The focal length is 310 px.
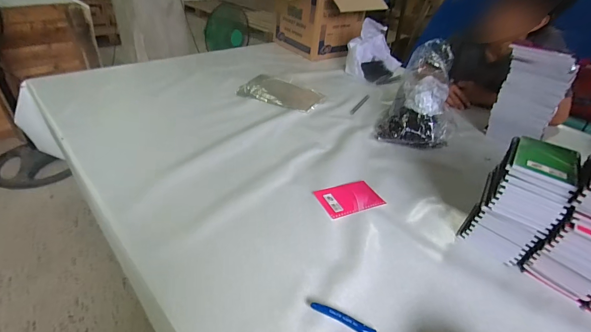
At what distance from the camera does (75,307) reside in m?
1.227

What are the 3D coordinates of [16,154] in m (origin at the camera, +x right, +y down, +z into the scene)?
(-1.715, -0.069, 1.899)

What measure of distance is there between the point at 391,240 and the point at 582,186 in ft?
0.901

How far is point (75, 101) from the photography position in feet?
2.803

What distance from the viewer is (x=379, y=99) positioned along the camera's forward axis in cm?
106.7

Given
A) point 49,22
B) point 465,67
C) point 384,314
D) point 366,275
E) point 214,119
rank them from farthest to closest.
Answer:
point 49,22 > point 465,67 > point 214,119 > point 366,275 > point 384,314

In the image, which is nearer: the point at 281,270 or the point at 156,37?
the point at 281,270

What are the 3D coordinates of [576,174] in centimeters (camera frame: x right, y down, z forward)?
(41.5, 1.2, 45.7)

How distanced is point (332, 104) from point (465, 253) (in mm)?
614

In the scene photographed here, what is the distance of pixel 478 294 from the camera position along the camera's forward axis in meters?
0.486

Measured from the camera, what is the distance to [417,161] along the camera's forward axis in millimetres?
789

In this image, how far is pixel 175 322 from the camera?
15.86 inches

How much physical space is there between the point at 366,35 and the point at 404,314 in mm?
1074

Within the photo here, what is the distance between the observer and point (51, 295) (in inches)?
49.47

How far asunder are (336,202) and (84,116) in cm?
71.1

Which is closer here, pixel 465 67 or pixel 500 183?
pixel 500 183

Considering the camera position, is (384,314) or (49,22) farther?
(49,22)

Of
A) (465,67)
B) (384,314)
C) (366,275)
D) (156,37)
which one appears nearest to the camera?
(384,314)

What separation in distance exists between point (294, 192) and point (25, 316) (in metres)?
1.283

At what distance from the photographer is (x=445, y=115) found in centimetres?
79.3

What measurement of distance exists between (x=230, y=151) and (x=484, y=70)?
910 mm

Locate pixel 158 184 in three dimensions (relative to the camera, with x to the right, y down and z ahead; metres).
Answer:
(-0.277, 0.037, 0.625)

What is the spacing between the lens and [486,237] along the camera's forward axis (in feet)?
1.765
